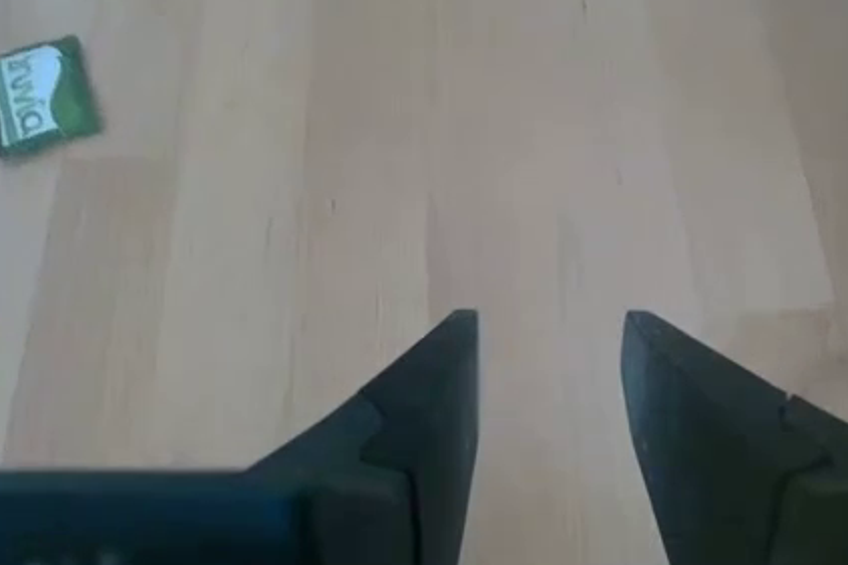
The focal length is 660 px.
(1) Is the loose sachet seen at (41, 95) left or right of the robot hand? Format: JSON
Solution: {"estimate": "left"}
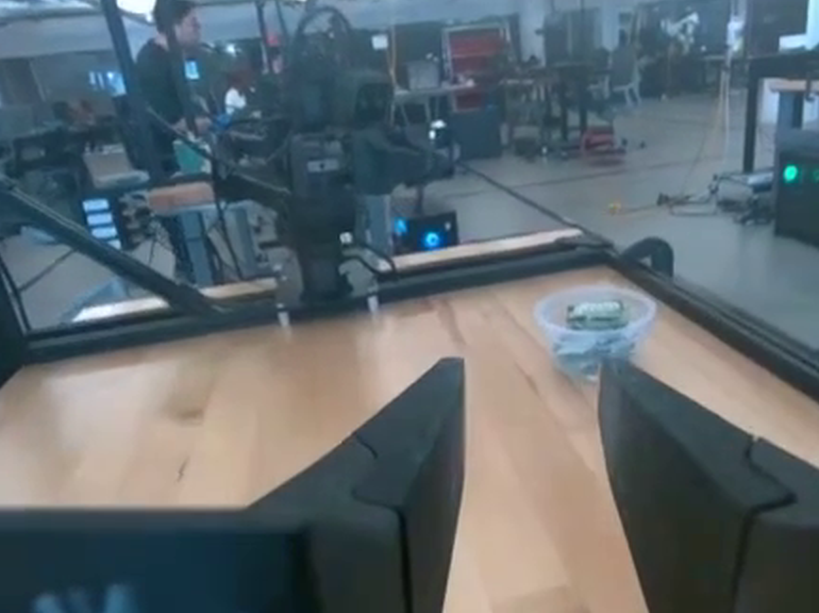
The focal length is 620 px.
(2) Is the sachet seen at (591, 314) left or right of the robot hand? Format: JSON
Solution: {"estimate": "right"}
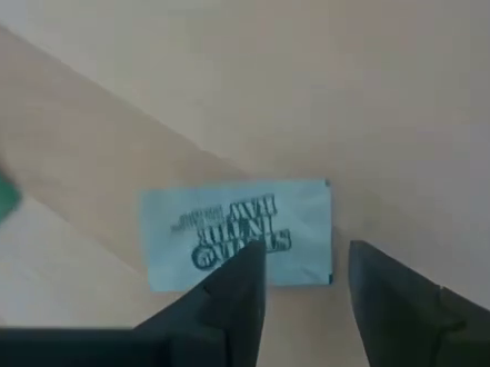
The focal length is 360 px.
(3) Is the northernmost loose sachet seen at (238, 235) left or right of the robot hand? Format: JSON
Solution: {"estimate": "left"}
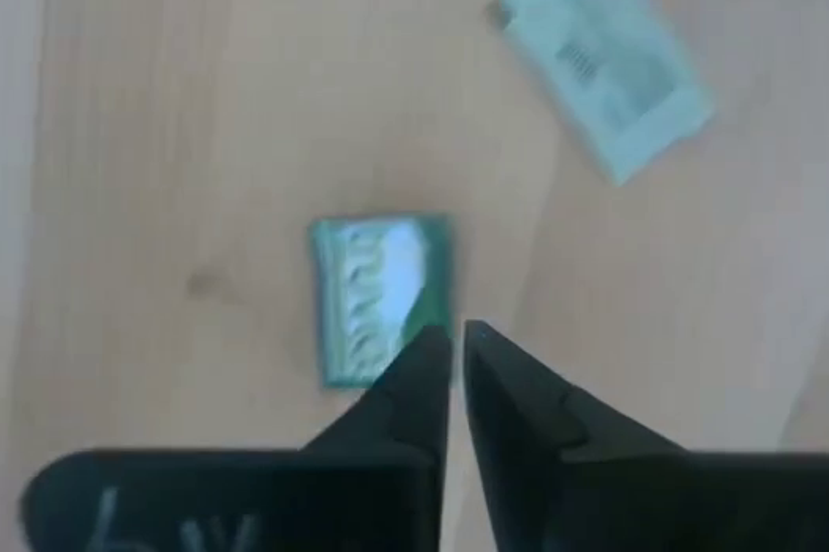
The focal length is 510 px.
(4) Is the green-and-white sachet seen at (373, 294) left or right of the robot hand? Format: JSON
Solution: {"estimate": "left"}
